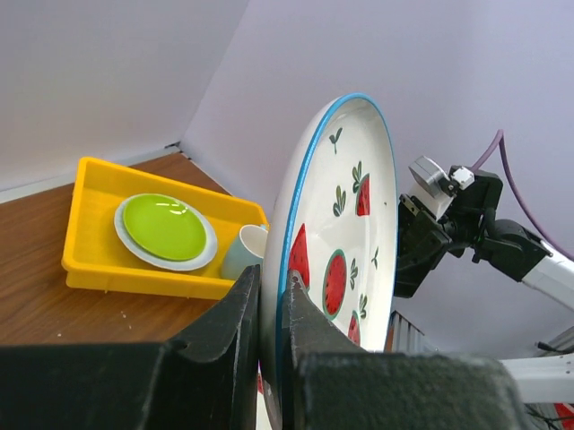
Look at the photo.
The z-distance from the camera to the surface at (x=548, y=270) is 18 inches.
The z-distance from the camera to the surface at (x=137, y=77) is 25 inches.
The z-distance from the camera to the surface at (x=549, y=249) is 18 inches.
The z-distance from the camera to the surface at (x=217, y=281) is 22 inches.
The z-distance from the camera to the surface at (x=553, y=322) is 32 inches.
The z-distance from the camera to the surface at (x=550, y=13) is 24 inches.
